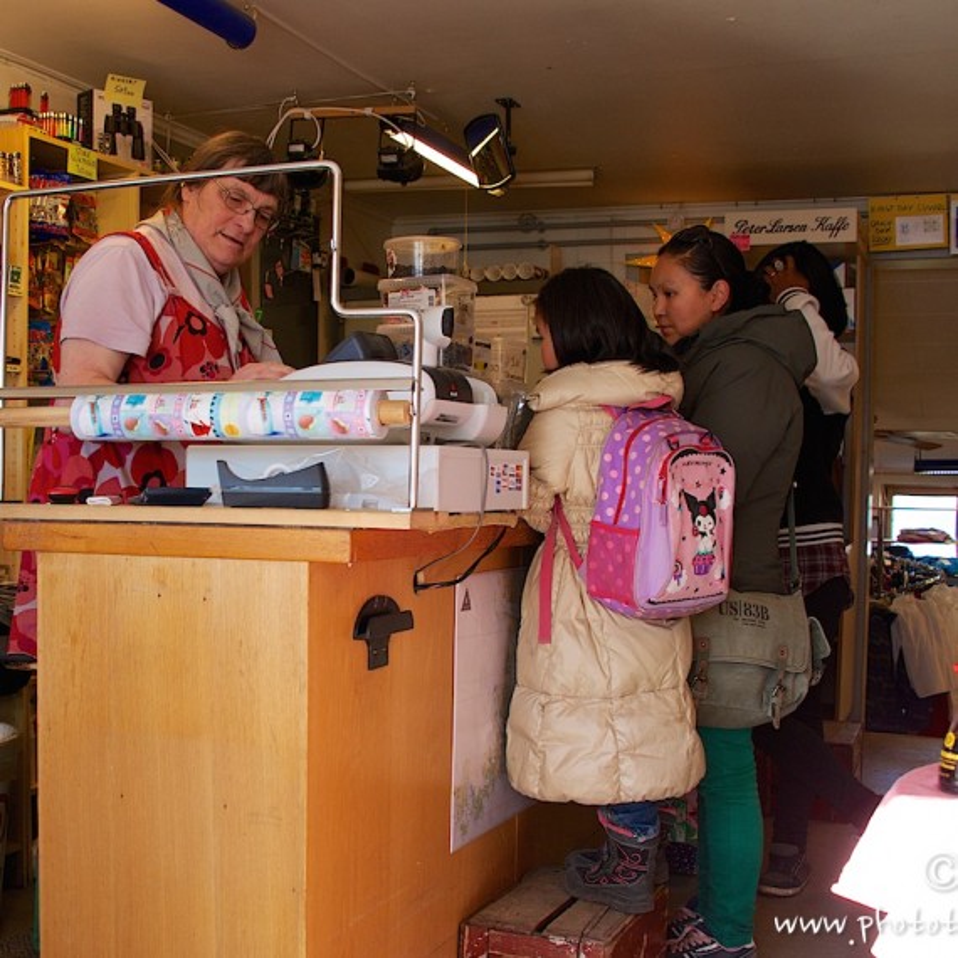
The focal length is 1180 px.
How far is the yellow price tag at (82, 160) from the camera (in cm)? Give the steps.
Opposite edges: (82, 147), (82, 179)
Real span ≈ 11.7 cm
Span in pixels = 179 - 147 = 32 px
Distance from the camera = focal length × real span / span in pixels = 1180 × 11.7 / 32 = 431.4 cm
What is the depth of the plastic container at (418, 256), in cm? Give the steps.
Opposite edges: (385, 258), (462, 253)
Real span ≈ 17.9 cm
Span in pixels = √((462 - 385)² + (258 - 253)²) = 77 px
Distance from the camera = focal length × real span / span in pixels = 1180 × 17.9 / 77 = 274.3 cm
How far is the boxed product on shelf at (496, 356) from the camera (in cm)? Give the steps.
Opposite edges: (472, 359), (526, 359)
Real span ≈ 21.8 cm
Span in pixels = 526 - 472 = 54 px
Distance from the camera = focal length × real span / span in pixels = 1180 × 21.8 / 54 = 476.4 cm
